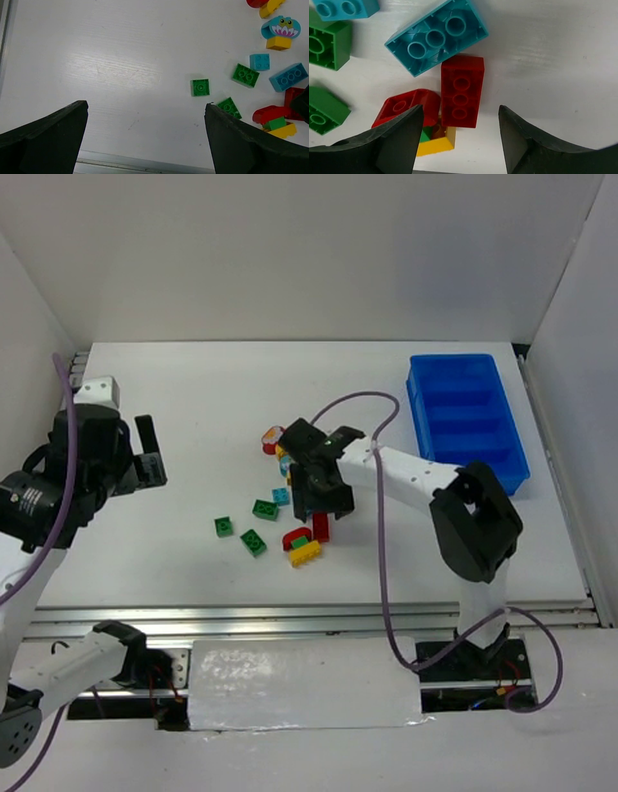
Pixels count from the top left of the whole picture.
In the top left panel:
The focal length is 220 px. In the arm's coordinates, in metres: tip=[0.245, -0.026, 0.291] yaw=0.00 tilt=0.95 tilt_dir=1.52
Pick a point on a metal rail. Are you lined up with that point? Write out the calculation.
Metal rail: pixel (143, 170)
Spot straight below the gripper: (141, 100)
Offset right in the image ≈ 0.004 m
Offset up in the image ≈ -0.141 m
Image right, in the arm's axes = (cos(yaw), sin(yaw)) = (cos(0.00), sin(0.00)) = (1.000, 0.000)
Image up, in the arm's axes = (-sin(yaw), cos(yaw)) = (0.000, 1.000)
Move = offset right × image right + offset up × image up = 0.004 × (1.000, 0.000) + (-0.141) × (0.000, 1.000) = (0.004, -0.141) m
New position = tip + move = (0.245, -0.026) + (0.004, -0.141) = (0.249, -0.167) m
Distance to move = √(0.004² + (-0.141)²) = 0.141 m
Lined up (within 0.02 m)? 0.141 ≥ 0.02, so no
